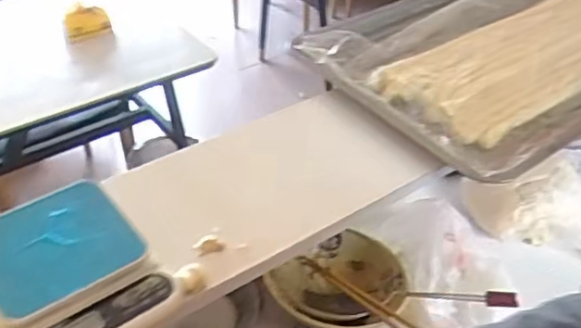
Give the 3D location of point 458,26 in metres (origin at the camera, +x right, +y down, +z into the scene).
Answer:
(0.261, -0.213, 0.939)

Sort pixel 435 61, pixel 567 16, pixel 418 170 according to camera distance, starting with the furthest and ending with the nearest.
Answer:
pixel 567 16, pixel 435 61, pixel 418 170

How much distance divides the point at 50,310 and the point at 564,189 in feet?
2.38

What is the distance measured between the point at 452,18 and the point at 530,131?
0.921 feet

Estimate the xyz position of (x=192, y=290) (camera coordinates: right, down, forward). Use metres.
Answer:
(-0.088, 0.114, 0.561)

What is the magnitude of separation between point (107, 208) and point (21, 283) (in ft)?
0.33

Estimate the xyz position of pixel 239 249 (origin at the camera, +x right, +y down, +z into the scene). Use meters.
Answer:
(-0.049, 0.083, 0.599)

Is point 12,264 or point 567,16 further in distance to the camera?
point 567,16

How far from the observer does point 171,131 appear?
161.2cm

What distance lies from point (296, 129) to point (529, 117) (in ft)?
0.96

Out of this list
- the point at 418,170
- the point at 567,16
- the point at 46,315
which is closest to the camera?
the point at 46,315

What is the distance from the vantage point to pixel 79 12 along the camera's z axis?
4.520ft

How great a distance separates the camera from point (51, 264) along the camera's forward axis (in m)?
0.56

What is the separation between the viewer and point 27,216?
0.59 meters

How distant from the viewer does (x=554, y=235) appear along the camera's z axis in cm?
89.2

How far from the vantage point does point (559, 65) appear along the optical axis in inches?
32.68

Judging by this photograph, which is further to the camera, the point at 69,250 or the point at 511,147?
the point at 511,147

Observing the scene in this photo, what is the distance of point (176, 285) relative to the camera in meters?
0.55

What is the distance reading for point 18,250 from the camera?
0.56 meters

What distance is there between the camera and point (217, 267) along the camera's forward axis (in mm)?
581

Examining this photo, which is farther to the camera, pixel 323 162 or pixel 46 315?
pixel 323 162

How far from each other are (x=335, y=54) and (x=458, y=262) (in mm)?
338

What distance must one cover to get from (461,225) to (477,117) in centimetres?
19.9
